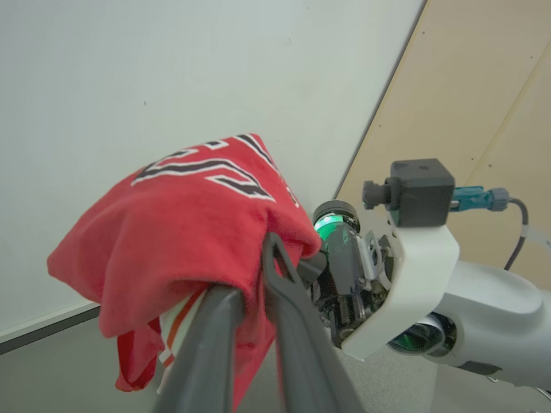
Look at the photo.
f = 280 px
how about the spot at (82, 194), is it farther than 300 millimetres from the camera
Options: Yes | No
Yes
The spot at (68, 397) is how far from the camera?
Options: 201 millimetres | 331 millimetres | 546 millimetres | 122 millimetres
546 millimetres
Does the spot at (196, 58) fall at a range of less than 400 millimetres from the camera?
Options: No | Yes
No
How far away from the viewer does the spot at (239, 92) sit?
Options: 433 millimetres | 789 millimetres | 238 millimetres
789 millimetres
What depth would a depth sensor at the camera report for the spot at (513, 148)?
Options: 1370 millimetres | 2131 millimetres | 881 millimetres
1370 millimetres
How far off is the spot at (15, 218) from whoever took this picture?
Options: 1892 millimetres | 1184 millimetres | 464 millimetres | 741 millimetres
464 millimetres
How far is the spot at (196, 58) located from the spot at (239, 92)?
Options: 277 millimetres | 171 millimetres
171 millimetres
How far from the camera would you say the spot at (12, 85) is?
Options: 392 millimetres | 177 millimetres | 119 millimetres | 263 millimetres
392 millimetres
